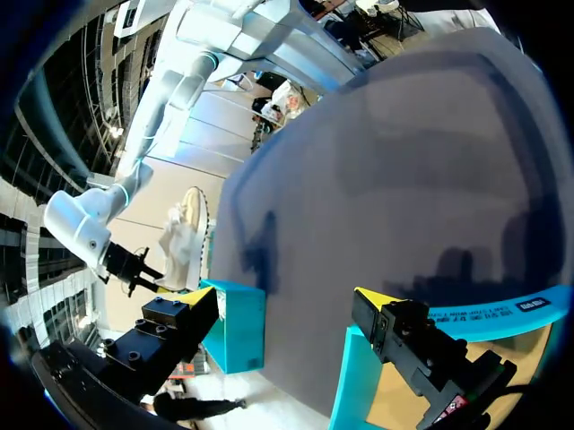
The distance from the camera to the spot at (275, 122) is 241cm.
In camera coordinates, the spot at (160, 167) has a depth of 189cm.
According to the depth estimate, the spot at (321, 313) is 40cm from the camera.
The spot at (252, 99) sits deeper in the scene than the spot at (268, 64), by 206cm.
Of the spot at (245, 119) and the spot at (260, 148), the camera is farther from the spot at (245, 119).
